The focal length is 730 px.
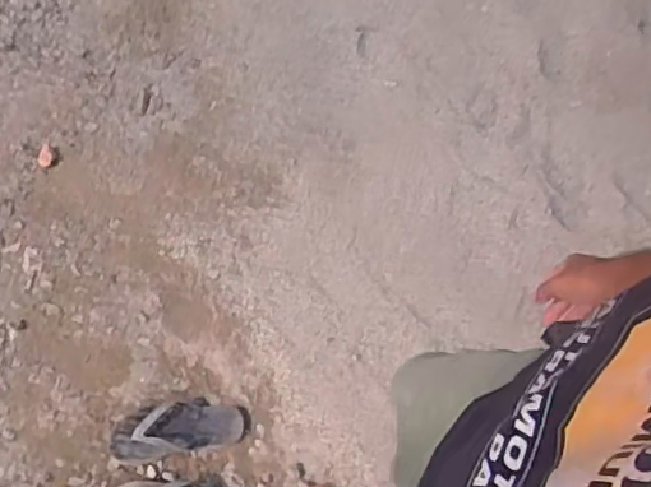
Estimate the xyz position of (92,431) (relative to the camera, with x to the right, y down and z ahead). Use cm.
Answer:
(-47.6, 38.5, 146.6)

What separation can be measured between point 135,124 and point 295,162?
39.8cm

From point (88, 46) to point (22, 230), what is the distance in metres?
0.509

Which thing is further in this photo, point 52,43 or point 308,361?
point 52,43

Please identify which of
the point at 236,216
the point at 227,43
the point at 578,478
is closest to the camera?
the point at 578,478

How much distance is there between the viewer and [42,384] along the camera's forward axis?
4.882 ft

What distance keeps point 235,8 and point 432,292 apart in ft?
2.953

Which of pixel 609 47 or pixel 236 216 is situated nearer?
pixel 236 216

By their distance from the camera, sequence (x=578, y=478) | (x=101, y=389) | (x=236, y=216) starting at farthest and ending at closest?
(x=236, y=216) → (x=101, y=389) → (x=578, y=478)

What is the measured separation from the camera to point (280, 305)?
1.586 m

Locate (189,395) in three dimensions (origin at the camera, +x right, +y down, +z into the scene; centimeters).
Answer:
(-28.7, 32.2, 151.8)

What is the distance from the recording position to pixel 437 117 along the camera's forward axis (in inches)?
70.21

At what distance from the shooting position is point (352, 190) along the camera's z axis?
169.6 centimetres

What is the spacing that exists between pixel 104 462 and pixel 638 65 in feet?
5.254

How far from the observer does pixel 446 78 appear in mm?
1818

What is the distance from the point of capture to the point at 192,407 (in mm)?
1508

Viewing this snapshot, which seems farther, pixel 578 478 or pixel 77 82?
pixel 77 82

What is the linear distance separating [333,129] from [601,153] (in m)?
0.644

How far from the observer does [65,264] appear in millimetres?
1595

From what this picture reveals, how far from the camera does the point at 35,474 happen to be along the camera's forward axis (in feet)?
4.685

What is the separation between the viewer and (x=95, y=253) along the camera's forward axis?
63.55 inches

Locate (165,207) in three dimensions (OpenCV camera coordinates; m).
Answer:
(-0.367, -0.083, 1.660)

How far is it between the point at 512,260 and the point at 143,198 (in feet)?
2.807
